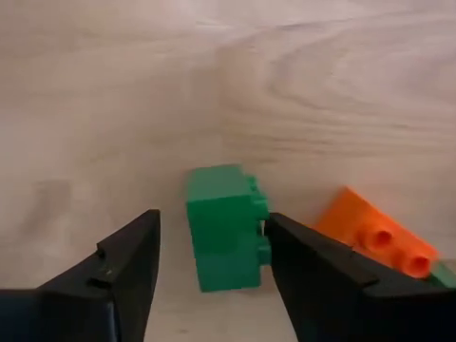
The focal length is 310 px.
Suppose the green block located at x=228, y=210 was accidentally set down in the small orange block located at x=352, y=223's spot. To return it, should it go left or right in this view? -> left
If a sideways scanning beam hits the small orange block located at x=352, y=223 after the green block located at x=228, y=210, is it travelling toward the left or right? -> right
